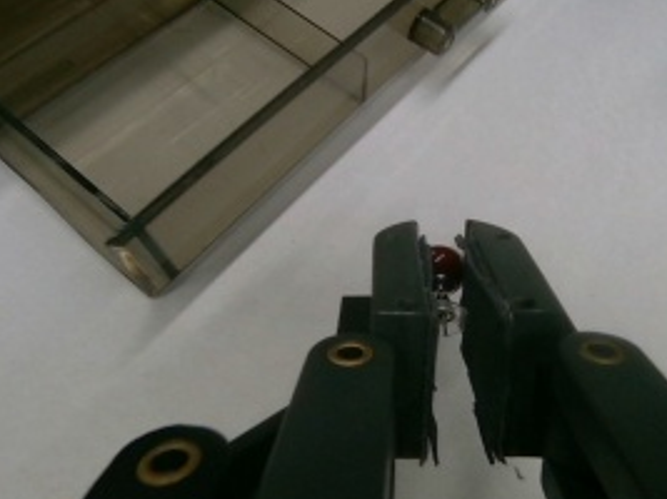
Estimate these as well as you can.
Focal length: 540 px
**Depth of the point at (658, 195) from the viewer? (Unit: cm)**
14.3 cm

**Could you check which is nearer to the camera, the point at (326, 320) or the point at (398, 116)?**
The point at (326, 320)

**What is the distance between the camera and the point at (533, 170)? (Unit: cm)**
14.8 cm

